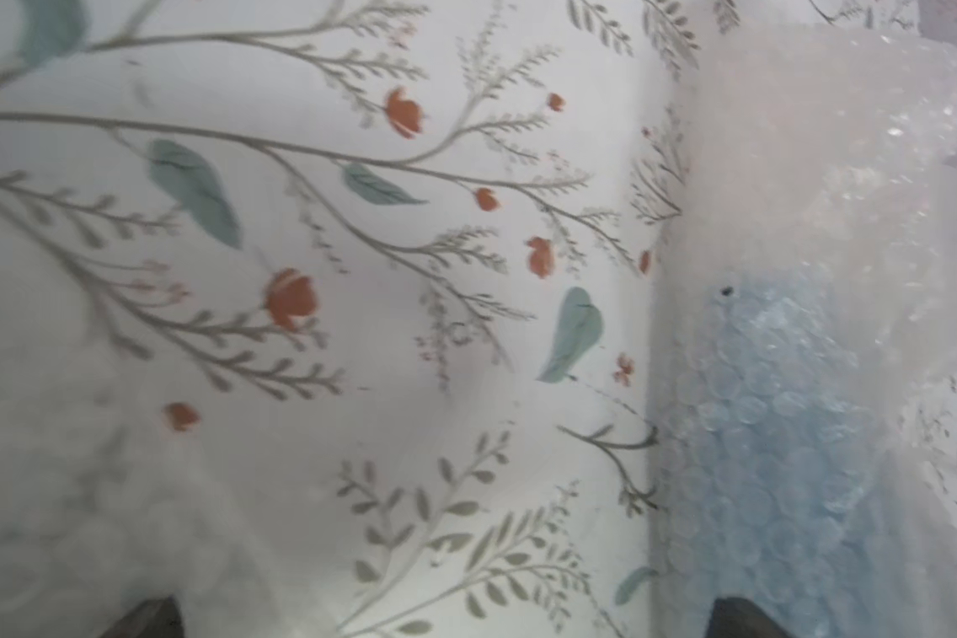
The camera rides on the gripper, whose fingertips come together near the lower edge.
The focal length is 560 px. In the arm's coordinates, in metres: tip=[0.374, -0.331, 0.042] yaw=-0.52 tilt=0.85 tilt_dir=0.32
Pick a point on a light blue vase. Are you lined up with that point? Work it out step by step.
Light blue vase: pixel (782, 472)
Where the gripper would land if lowered vertically: (368, 574)
Error right in the image ≈ 0.112 m
Error up in the image ≈ 0.013 m
Image right, in the arm's axes = (cos(yaw), sin(yaw)) = (cos(-0.52), sin(-0.52)) = (0.868, -0.497)
Image up, in the arm's axes = (-sin(yaw), cos(yaw)) = (0.497, 0.868)
Move = error right · image right + error up · image up = 0.112 · (0.868, -0.497) + 0.013 · (0.497, 0.868) = (0.104, -0.044) m
New position = tip + move = (0.374, -0.331) + (0.104, -0.044) = (0.478, -0.375) m
Length of the move = √(0.104² + (-0.044)²) = 0.113 m
Lined up (within 0.02 m)? 0.113 ≥ 0.02, so no
